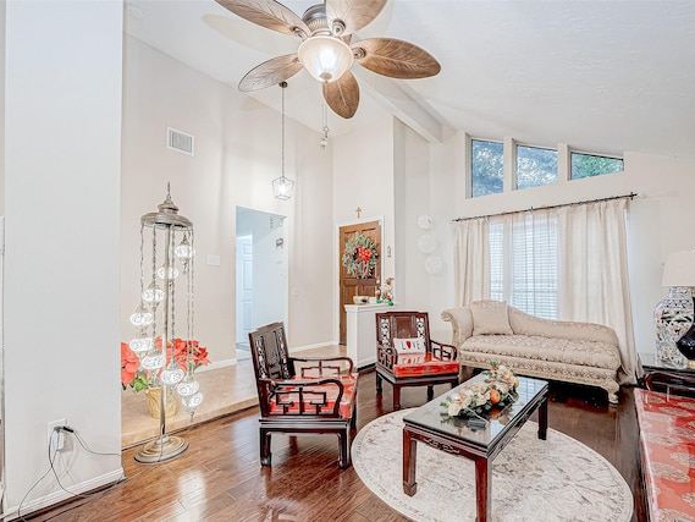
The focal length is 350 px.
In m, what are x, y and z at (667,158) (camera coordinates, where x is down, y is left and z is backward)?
(-1.18, -3.67, -3.91)

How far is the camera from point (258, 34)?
377 centimetres

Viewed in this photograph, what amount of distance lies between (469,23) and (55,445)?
374 centimetres

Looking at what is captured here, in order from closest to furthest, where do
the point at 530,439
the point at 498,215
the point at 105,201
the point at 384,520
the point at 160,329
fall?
1. the point at 384,520
2. the point at 105,201
3. the point at 530,439
4. the point at 160,329
5. the point at 498,215

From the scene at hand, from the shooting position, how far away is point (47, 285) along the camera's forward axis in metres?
1.99

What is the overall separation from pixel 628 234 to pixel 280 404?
4.49m

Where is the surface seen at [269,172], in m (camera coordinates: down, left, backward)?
(-1.34, 1.18, -5.35)

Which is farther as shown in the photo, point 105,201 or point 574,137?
point 574,137

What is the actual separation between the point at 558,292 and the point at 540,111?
238 centimetres

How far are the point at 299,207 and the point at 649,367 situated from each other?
477 cm

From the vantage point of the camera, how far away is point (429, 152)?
19.7ft

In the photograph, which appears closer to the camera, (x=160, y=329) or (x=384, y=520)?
(x=384, y=520)

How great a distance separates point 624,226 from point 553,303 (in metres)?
1.26

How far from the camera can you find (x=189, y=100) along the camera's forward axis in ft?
14.6

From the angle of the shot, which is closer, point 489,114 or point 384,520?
point 384,520

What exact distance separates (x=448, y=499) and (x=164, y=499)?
164cm

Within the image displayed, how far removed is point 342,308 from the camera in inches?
242

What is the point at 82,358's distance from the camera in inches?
82.4

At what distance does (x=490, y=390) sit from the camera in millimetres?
2191

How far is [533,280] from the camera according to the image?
4875 millimetres

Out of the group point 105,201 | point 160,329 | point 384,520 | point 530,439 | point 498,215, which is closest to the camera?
point 384,520

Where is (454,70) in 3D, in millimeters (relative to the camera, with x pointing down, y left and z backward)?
(-1789, -1013, -3259)

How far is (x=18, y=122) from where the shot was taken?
1923 mm
